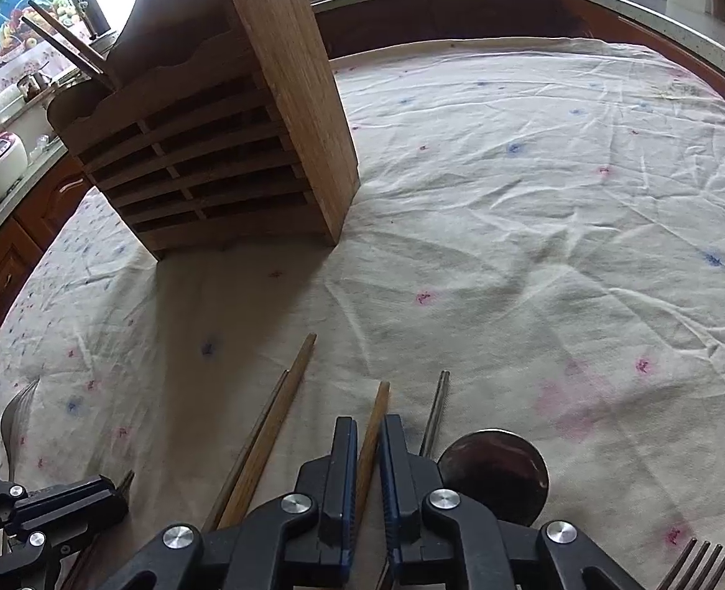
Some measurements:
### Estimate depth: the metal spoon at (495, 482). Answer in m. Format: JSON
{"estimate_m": 0.090}

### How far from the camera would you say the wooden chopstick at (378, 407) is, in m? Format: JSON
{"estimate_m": 0.130}

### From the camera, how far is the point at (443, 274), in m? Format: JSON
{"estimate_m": 0.162}

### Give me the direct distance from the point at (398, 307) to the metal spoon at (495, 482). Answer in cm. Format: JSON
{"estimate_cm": 8.3}

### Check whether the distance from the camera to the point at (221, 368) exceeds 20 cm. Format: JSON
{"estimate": false}

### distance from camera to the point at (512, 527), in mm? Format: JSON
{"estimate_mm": 69}

